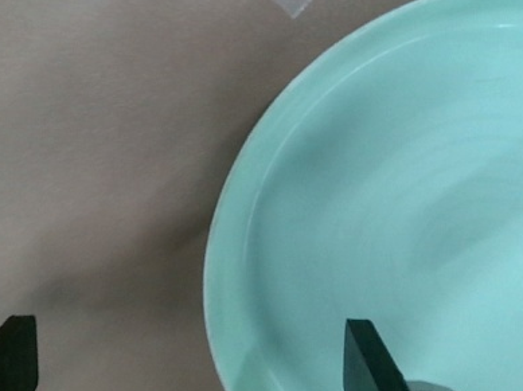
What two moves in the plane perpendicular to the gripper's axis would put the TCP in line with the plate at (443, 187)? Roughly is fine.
Right: 8 centimeters, up: 4 centimeters
